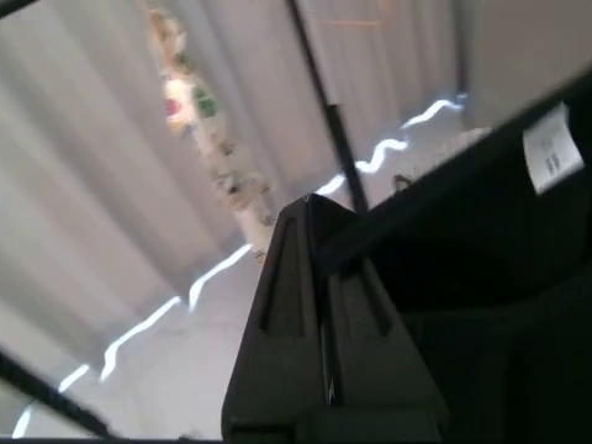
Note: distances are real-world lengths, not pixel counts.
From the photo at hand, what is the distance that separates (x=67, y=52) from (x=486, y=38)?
56.68 inches

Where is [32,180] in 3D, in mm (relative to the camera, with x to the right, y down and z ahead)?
(-796, -125, 1161)

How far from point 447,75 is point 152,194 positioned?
57.38 inches

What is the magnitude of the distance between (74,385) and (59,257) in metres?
0.52

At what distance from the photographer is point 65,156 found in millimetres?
1188

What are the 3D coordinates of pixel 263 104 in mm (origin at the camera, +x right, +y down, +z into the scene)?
(-125, -442, 1500)

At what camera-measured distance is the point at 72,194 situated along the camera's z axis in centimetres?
124.4

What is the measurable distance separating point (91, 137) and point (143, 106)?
18.9 cm

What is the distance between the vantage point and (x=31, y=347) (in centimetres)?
135.6

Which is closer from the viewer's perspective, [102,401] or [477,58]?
[102,401]

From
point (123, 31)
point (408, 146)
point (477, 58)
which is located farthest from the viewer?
point (408, 146)

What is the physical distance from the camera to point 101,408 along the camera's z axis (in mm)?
1332

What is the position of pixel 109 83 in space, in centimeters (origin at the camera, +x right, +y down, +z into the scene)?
(-56.8, -42.2, 118.2)

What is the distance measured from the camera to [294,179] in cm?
172.3

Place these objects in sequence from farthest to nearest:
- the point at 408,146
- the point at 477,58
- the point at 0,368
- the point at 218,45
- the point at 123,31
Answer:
1. the point at 408,146
2. the point at 477,58
3. the point at 218,45
4. the point at 123,31
5. the point at 0,368

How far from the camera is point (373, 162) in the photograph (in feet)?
6.08

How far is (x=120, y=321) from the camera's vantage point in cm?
152.3

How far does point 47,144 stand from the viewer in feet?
3.76

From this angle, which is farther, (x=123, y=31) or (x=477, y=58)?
(x=477, y=58)

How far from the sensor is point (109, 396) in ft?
4.45

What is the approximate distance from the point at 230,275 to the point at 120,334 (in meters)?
0.49

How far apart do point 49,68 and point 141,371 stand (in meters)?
1.03

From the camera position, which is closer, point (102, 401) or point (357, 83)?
point (102, 401)
